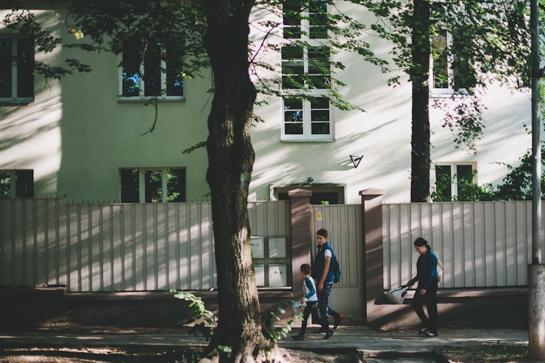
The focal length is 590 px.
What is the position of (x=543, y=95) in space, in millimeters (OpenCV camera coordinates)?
(7612, -2405, 16433)

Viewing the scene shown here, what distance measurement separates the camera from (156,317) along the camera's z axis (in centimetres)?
1118

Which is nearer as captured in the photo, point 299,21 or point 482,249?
point 482,249

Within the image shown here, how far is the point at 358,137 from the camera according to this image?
1686cm

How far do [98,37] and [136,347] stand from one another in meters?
6.00

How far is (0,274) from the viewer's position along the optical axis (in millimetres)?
11328

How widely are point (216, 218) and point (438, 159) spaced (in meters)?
10.8

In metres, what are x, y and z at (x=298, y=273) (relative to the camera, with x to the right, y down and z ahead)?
(0.50, 1.79, 11.37)

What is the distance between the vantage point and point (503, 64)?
12.4m

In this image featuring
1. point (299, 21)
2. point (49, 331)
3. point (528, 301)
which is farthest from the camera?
point (299, 21)

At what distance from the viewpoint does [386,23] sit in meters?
17.1

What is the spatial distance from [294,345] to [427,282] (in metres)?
2.67

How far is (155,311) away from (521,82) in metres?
9.13

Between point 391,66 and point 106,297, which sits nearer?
point 106,297

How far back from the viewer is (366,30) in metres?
16.7

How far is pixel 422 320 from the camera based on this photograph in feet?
33.9

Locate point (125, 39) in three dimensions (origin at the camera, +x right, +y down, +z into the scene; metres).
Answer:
(-3.53, -3.41, 14.24)

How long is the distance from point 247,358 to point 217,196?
86.2 inches

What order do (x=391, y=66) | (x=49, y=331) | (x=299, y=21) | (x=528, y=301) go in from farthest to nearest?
(x=391, y=66) > (x=299, y=21) > (x=49, y=331) > (x=528, y=301)

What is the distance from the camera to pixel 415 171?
510 inches

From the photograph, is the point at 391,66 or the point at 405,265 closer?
the point at 405,265

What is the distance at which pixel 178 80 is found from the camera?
55.3 ft

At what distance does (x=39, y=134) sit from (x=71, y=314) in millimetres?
7401
